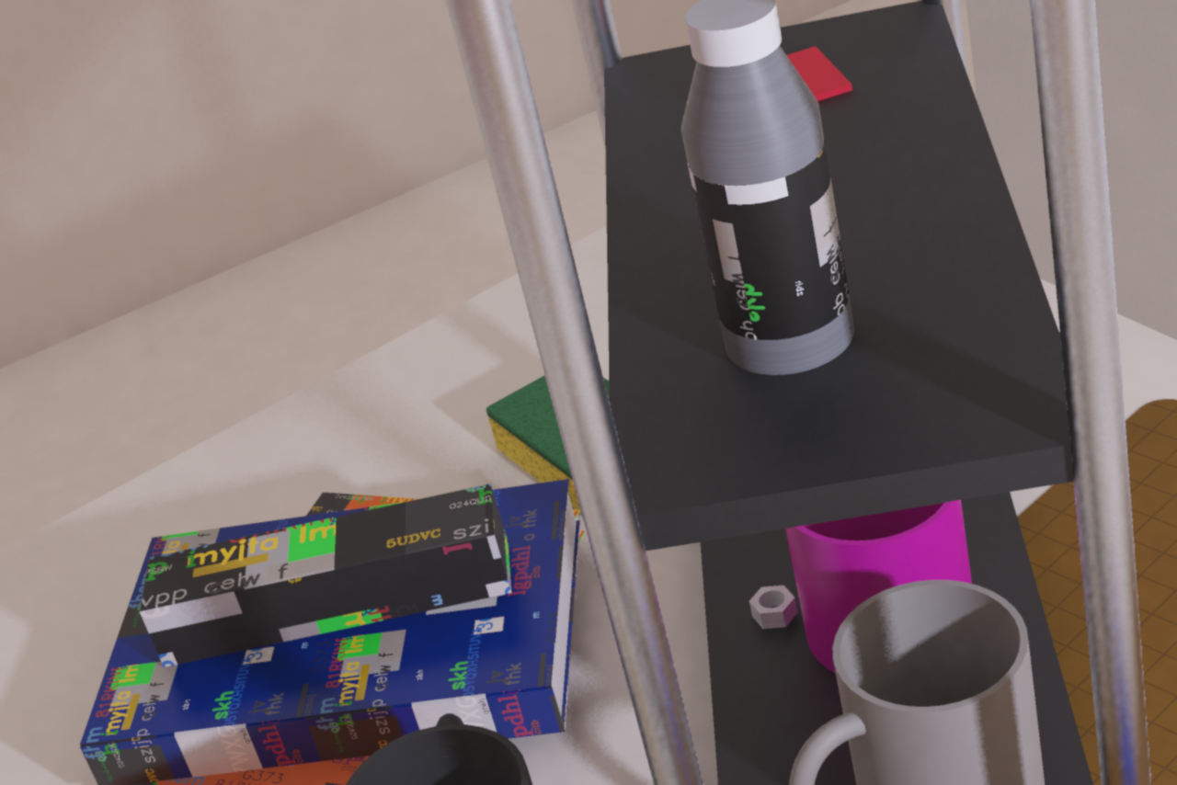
Query: Roughly how far is pixel 355,527 from the bottle at 763,193 in the actual scene?
Result: 39.5 cm.
Query: Is the camera closer to the box at 326,575 than to pixel 1054,305? (Y/N)
Result: Y.
Query: What distance is there between the box at 326,575 and pixel 304,502?
Result: 20.0 cm.
